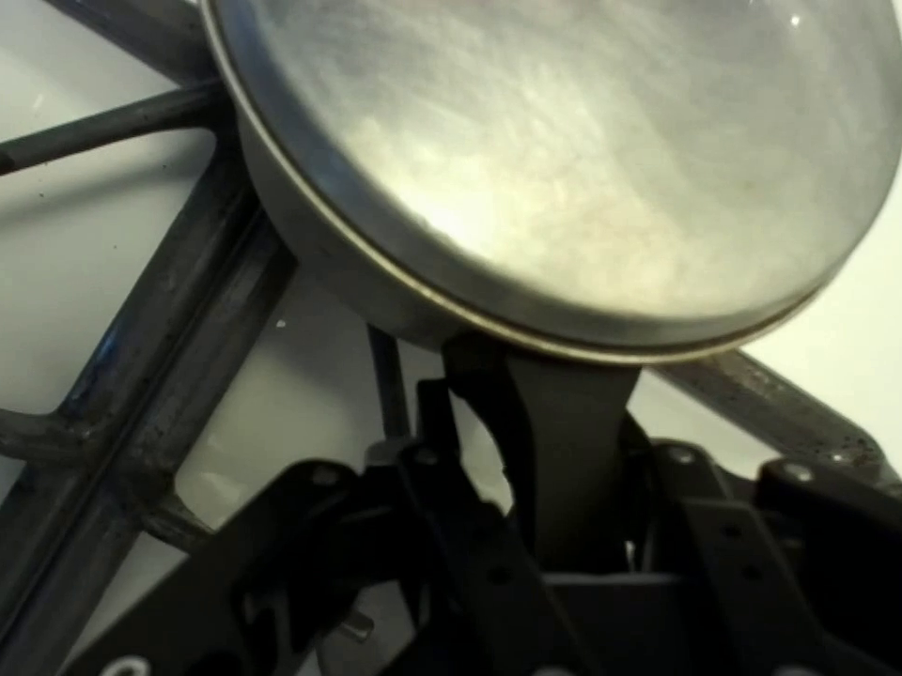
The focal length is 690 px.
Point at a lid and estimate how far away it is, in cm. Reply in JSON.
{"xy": [611, 161], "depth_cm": 9.9}
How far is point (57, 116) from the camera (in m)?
0.230
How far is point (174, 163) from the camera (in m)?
0.235
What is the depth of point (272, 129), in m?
0.097
